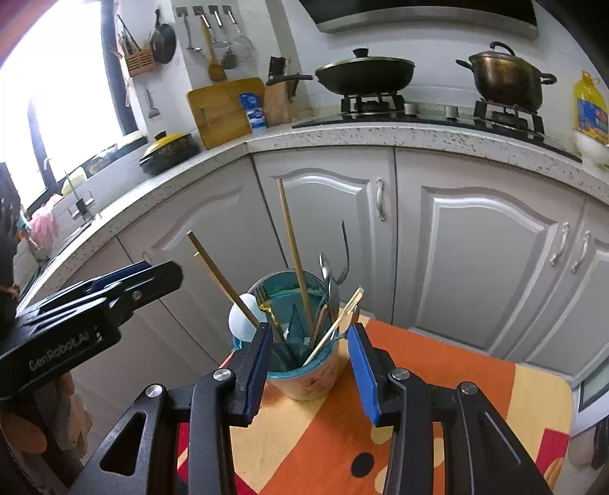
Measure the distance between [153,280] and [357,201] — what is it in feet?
1.743

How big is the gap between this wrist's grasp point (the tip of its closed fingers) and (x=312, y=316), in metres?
0.154

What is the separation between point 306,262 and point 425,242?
46.0 cm

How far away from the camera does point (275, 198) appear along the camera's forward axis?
74.3 centimetres

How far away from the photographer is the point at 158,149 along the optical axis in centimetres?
67.0

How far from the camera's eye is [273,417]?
27.8 centimetres

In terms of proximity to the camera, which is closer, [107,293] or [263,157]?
[107,293]

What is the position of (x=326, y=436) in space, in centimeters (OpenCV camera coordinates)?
(2.5, 21.2, 24.6)

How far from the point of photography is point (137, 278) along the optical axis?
4.23 inches

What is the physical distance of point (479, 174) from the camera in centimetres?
33.2

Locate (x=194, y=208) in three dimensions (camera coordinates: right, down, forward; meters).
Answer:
(-0.309, -0.169, 0.579)

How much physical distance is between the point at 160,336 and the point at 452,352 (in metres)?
0.711

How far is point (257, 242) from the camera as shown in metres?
0.809

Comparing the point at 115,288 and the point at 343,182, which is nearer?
the point at 115,288

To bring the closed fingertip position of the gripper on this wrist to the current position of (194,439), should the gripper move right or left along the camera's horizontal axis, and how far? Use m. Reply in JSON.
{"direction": "left", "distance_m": 0.032}

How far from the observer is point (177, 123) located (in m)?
0.804

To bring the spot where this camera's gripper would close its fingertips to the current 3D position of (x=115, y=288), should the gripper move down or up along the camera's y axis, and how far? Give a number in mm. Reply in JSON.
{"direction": "up", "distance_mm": 28}

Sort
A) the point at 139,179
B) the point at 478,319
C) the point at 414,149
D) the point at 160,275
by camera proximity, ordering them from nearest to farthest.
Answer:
the point at 160,275 < the point at 414,149 < the point at 478,319 < the point at 139,179

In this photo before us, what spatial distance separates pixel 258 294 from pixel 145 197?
410 millimetres

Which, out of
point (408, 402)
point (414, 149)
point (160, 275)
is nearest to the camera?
point (408, 402)

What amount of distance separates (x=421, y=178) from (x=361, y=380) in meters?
0.465

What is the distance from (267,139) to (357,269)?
0.473 metres

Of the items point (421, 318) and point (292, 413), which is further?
point (421, 318)

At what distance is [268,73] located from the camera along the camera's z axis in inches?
28.91

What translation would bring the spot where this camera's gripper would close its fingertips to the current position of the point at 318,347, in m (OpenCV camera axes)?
(0.011, 0.040, 0.093)

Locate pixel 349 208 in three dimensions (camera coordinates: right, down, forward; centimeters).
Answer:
(11.2, -16.2, 59.1)

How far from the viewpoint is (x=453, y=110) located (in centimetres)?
35.0
